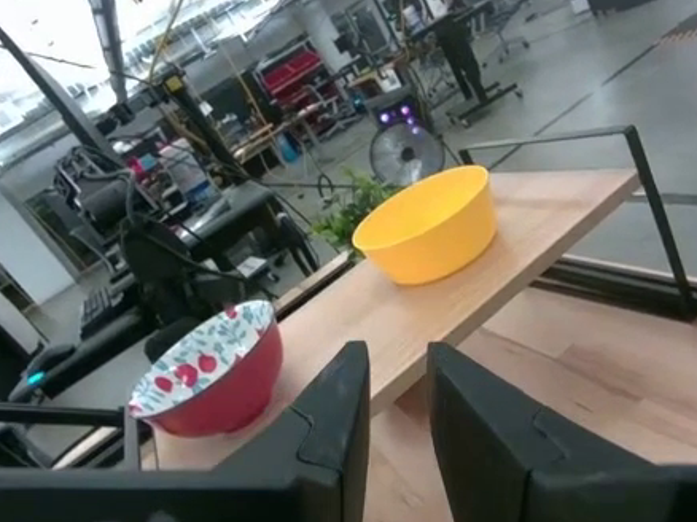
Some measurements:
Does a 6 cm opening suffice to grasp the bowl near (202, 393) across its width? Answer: No
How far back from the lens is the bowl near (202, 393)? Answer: 31.1 cm
